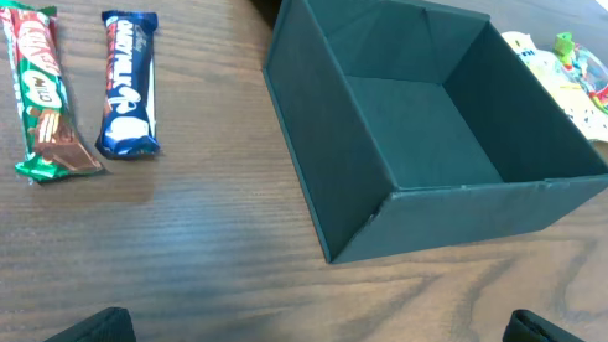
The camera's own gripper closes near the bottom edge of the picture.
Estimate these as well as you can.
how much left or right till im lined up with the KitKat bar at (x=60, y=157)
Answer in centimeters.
13.1 cm left.
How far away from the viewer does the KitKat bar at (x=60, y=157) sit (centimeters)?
Roughly 20.6 cm.
